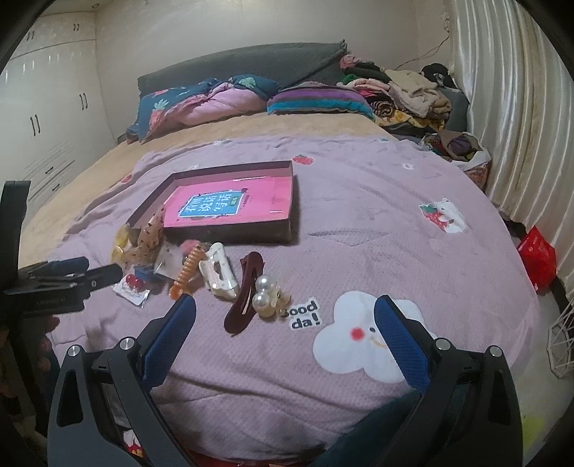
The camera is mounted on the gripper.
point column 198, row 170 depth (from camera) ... 19.4 inches.
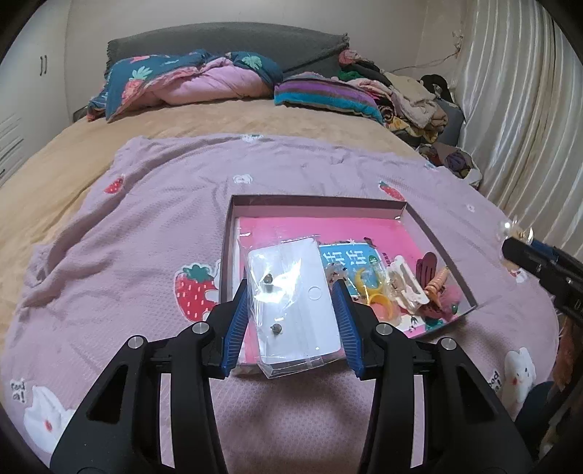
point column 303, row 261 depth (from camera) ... 4.7 inches.
